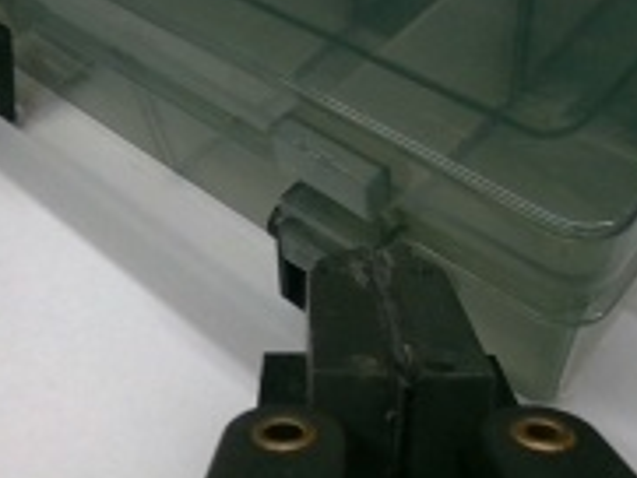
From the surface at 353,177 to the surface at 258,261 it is 54 mm.
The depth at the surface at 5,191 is 180 mm.
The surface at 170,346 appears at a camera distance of 148 mm.
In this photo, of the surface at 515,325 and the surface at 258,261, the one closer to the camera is the surface at 515,325.
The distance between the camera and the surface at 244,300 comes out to 153 mm.
